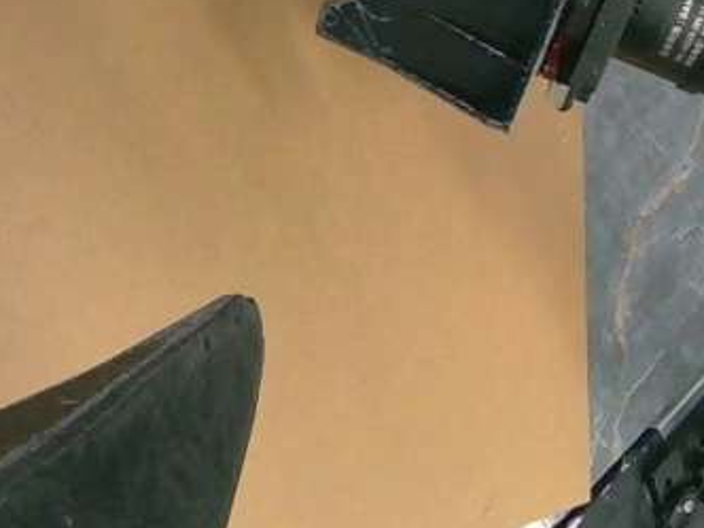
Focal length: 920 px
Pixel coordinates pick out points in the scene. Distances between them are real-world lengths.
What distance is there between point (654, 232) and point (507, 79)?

0.259 metres

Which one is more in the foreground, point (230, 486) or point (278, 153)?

point (230, 486)

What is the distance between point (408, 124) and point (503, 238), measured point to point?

0.081 metres

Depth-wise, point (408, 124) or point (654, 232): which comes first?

point (408, 124)

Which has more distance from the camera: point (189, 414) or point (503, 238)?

point (503, 238)

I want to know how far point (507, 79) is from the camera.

0.312 metres

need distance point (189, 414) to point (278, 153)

0.275 metres

